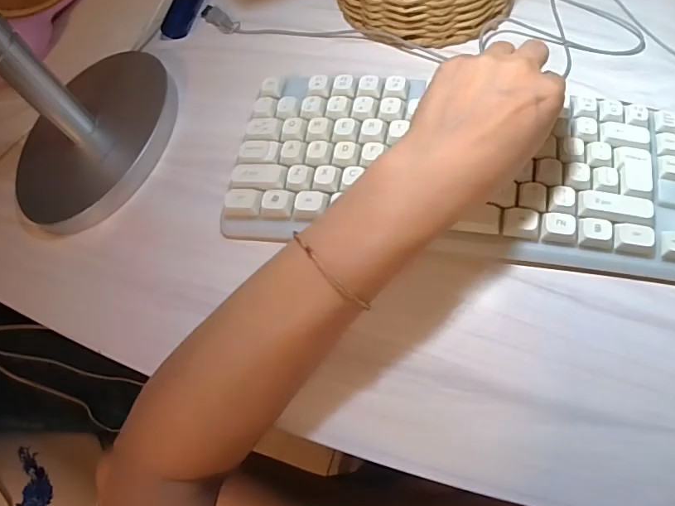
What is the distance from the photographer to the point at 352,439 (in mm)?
286

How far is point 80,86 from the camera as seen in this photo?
0.435 metres

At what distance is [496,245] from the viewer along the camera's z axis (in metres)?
0.293

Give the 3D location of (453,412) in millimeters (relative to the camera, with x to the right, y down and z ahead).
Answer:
(66, 93, 279)

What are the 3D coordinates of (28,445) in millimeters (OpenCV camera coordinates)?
(-586, 308, 753)

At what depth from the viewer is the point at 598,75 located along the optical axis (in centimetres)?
33.9

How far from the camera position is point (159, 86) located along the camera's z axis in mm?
405

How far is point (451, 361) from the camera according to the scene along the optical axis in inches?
11.29

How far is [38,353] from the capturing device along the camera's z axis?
0.469m

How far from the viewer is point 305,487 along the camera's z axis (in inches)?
18.81

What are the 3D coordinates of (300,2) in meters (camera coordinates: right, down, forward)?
(-0.047, -0.238, 0.445)

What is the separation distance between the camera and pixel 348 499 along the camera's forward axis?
0.480m
